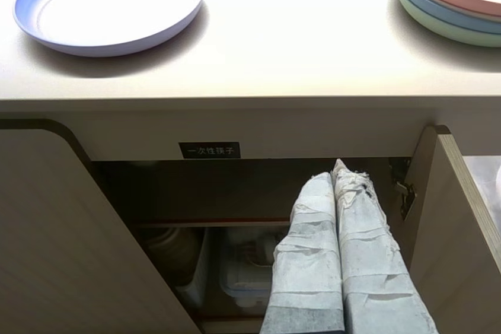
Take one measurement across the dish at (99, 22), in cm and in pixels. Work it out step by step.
Physical span ≈ 17.0 cm
Edges: (16, 22), (190, 22)
Span in pixels = 190 - 16 = 174 px
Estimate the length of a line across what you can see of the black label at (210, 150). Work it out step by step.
Physical span ≈ 6.7 cm
Edges: (181, 150), (240, 150)
Span in pixels = 240 - 181 = 59 px
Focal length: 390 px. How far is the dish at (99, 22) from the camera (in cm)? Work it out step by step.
Distance from the camera = focal length × physical span / span in pixels = 390 × 17.0 / 174 = 38.1 cm
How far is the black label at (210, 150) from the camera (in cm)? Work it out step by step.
Distance from the camera = focal length × physical span / span in pixels = 390 × 6.7 / 59 = 44.3 cm
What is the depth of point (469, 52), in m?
0.41
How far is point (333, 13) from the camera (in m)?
0.44
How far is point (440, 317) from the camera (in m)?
0.43
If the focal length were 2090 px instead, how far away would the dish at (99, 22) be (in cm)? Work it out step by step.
Distance from the camera = focal length × physical span / span in pixels = 2090 × 17.0 / 174 = 204.2 cm
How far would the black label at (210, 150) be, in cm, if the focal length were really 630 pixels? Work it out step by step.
Distance from the camera = focal length × physical span / span in pixels = 630 × 6.7 / 59 = 71.5 cm
